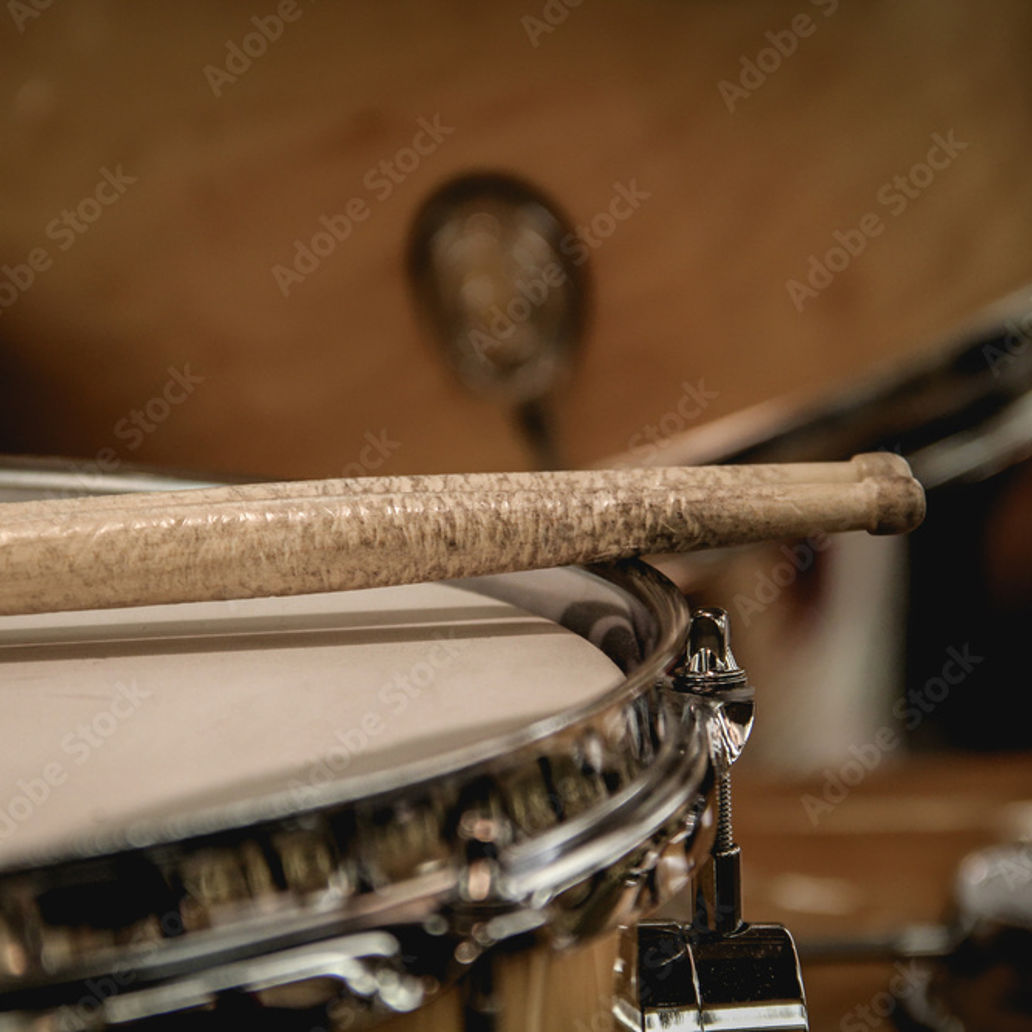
### Estimate how far from the lens the drum hardware bolt at <726, 746> is.
(1) 0.168 meters
(2) 0.245 meters
2

### Need the drum hardware bolt at <726, 746>'s length.
(1) 0.055 meters
(2) 0.006 meters
(3) 0.026 meters
(4) 0.012 meters
1

